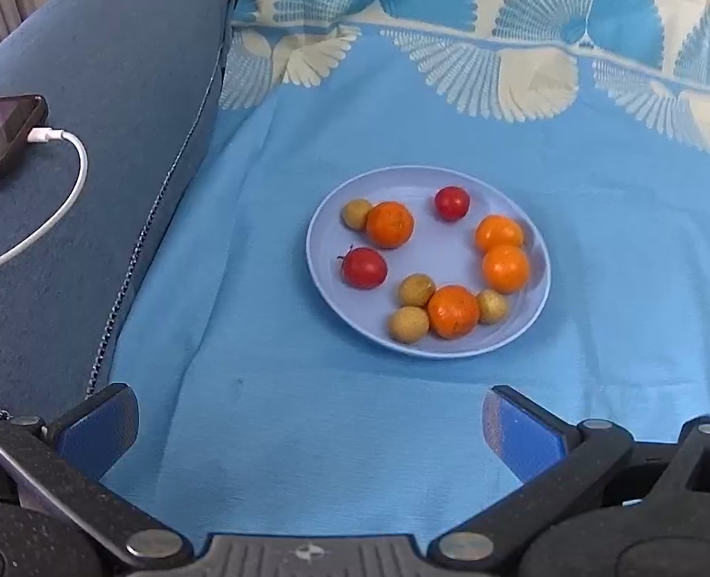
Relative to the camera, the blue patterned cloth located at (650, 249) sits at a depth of 44.5 centimeters.
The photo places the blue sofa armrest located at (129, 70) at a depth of 36.4 centimeters.
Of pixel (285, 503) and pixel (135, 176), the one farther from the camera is pixel (135, 176).
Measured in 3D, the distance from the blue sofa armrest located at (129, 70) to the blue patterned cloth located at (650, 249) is 48.2 centimeters.
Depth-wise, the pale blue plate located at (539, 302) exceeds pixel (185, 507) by 9.1 centimeters.
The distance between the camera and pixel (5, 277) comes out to 22.9 centimeters.
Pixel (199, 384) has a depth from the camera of 33.7 centimeters.
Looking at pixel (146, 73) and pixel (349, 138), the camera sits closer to pixel (146, 73).
